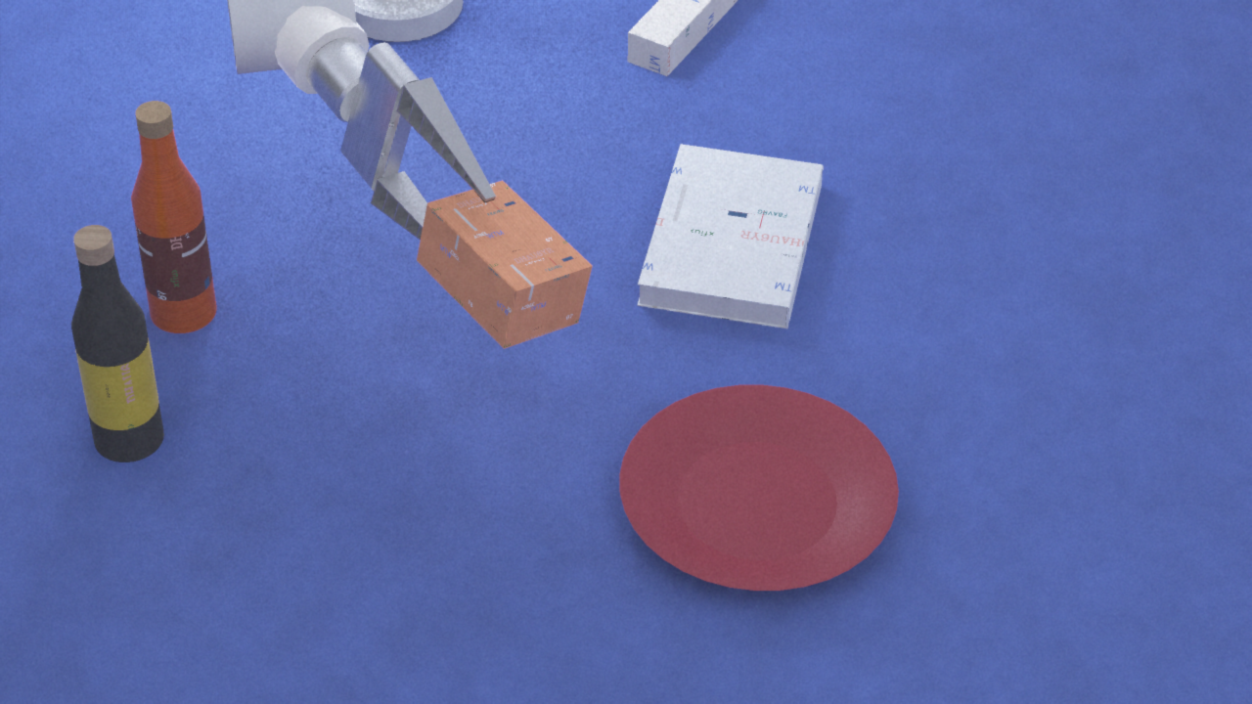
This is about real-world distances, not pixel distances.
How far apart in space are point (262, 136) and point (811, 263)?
0.558 meters

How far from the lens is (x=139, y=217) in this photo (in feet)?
7.031

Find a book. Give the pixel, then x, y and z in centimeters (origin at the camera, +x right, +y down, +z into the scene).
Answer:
[731, 236], at (9.7, -10.7, 229.3)

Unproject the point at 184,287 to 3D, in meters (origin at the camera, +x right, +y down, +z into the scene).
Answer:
(-0.391, -0.057, 2.192)

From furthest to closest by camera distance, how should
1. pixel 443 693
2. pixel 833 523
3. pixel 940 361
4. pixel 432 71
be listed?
1. pixel 432 71
2. pixel 940 361
3. pixel 833 523
4. pixel 443 693

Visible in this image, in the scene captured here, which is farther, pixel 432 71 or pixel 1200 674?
pixel 432 71

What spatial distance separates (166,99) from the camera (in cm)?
246.8

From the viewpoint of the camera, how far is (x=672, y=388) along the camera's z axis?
7.179 ft

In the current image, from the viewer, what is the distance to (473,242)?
2.034m

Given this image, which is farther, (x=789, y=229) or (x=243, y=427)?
(x=789, y=229)

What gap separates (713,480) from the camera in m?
2.105

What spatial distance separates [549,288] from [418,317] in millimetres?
260

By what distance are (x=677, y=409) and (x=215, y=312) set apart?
17.27 inches

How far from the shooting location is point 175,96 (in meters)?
2.471

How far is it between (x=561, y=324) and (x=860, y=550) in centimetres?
31.0

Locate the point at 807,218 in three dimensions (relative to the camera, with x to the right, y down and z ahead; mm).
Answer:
(169, -125, 2312)

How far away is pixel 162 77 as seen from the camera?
2.492 m

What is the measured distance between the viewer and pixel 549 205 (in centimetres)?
236.1
